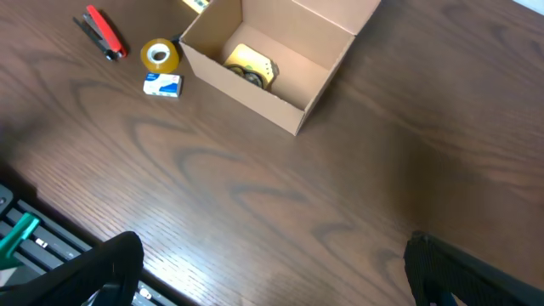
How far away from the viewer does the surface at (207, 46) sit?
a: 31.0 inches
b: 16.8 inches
b: 16.8 inches
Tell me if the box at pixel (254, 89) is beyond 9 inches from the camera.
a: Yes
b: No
a: Yes
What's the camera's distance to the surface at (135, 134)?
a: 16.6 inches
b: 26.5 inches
a: 16.6 inches
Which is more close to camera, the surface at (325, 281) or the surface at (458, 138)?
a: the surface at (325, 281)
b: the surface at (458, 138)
a: the surface at (325, 281)
